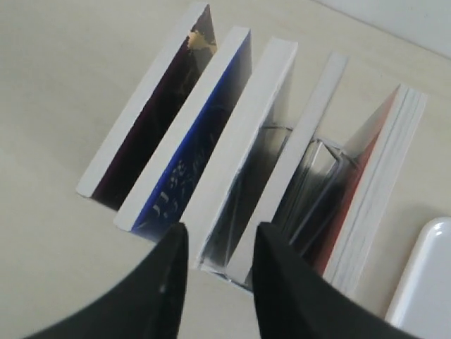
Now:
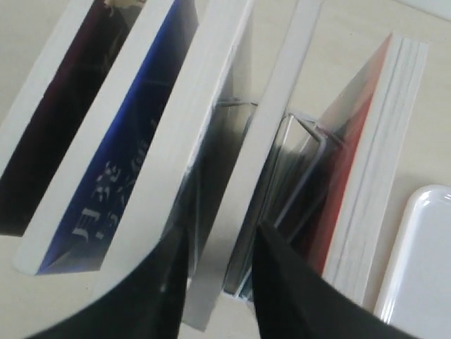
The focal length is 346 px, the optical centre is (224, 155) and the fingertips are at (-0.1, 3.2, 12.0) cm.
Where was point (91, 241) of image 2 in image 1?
[160, 217]
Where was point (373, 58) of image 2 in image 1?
[384, 103]
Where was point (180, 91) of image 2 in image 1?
[234, 120]
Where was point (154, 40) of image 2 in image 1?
[220, 78]
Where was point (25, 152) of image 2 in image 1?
[122, 153]
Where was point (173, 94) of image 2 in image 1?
[229, 122]
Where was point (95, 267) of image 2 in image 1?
[158, 239]
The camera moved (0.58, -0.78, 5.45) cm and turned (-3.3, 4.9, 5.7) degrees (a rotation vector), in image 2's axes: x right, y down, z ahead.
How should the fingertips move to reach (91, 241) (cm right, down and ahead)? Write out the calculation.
Same point in image 1: (160, 217)
Lens distortion: small
Corrected for the turn = (160, 217) rotated by (3.3, -4.9, -5.7) degrees = (135, 205)
Parallax in x = 135 − 91 = 44 px
Pixels from centre = 135 − 224 = -89 px
Depth = (focal length × move right − pixels from centre × move ahead) ÷ parallax = (346 × 0.58 − (-89) × 5.45) ÷ 44 = (200.68 − (-485.05)) ÷ 44 = 685.73 ÷ 44 = 15.6 cm
Right of the camera = (x − centre x) × depth ÷ focal length = (91 − 224) × 15.6 ÷ 346 = -6.0 cm
Down from the camera = (y − centre y) × depth ÷ focal length = (241 − 155) × 15.6 ÷ 346 = 3.9 cm
Offset = (right, down, depth) − fingertips = (-6.0, 3.9, 15.6) − (-0.1, 3.2, 12.0) = (-5.9, 0.7, 3.6) cm
Would closing now pinch that exact spot? no
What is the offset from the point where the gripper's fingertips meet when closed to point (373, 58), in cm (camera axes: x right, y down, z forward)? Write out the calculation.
Same point in image 1: (384, 103)
Lens distortion: small
Corrected for the turn = (384, 103) rotated by (3.3, -4.9, -5.7) degrees = (344, 71)
Parallax in x = 344 − 373 = -29 px
Pixels from centre = 344 − 224 = 120 px
Depth = (focal length × move right − pixels from centre × move ahead) ÷ parallax = (346 × 0.58 − 120 × 5.45) ÷ (-29) = (200.68 − 654) ÷ (-29) = -453.32 ÷ (-29) = 15.6 cm
Right of the camera = (x − centre x) × depth ÷ focal length = (373 − 224) × 15.6 ÷ 346 = 6.7 cm
Down from the camera = (y − centre y) × depth ÷ focal length = (58 − 155) × 15.6 ÷ 346 = -4.4 cm
Offset = (right, down, depth) − fingertips = (6.7, -4.4, 15.6) − (-0.1, 3.2, 12.0) = (6.8, -7.6, 3.6) cm
Would closing now pinch that exact spot? no
